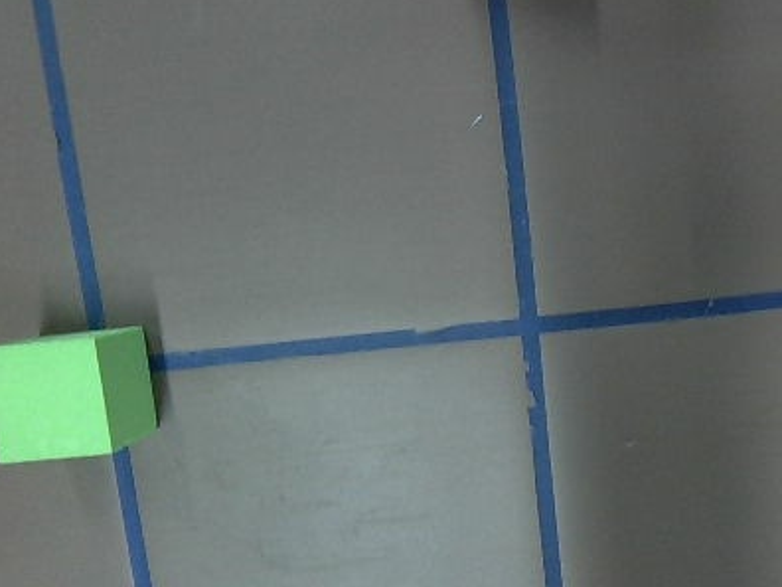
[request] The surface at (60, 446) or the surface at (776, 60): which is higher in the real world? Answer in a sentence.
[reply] The one that's higher is the surface at (60, 446).
